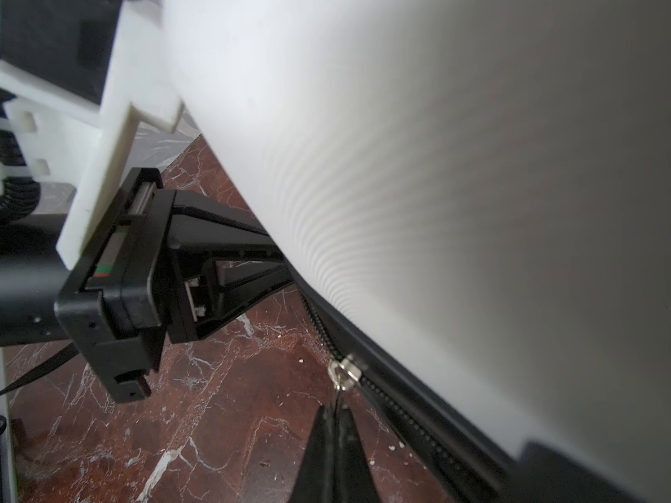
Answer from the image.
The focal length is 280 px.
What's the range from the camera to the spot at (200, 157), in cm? about 47.5 cm
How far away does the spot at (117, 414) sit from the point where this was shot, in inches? about 10.2 in
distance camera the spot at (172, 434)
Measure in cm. about 22.8 cm
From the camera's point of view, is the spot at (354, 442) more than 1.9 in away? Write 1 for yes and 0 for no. 1
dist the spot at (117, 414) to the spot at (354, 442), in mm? about 295 mm
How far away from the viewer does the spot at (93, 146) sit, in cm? about 9.3 cm
